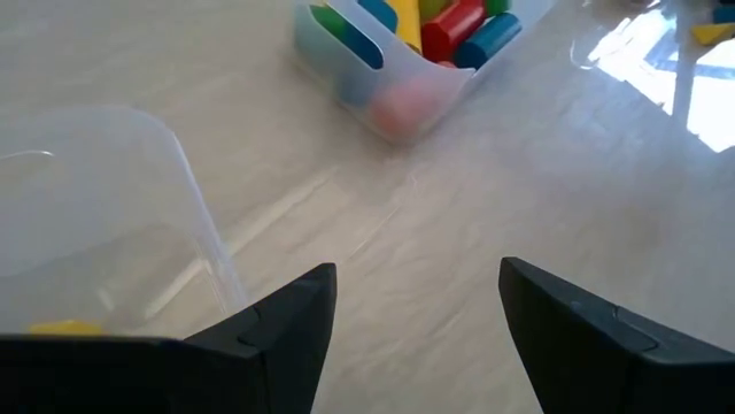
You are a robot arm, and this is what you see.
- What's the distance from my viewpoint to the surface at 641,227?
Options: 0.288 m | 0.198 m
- 0.288 m
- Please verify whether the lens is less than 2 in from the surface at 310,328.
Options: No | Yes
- No
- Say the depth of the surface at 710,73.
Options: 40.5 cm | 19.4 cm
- 40.5 cm
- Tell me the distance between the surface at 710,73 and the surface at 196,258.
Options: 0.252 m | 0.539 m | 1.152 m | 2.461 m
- 0.539 m
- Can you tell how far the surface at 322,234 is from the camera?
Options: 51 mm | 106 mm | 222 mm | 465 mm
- 222 mm
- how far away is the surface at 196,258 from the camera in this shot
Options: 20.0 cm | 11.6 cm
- 20.0 cm
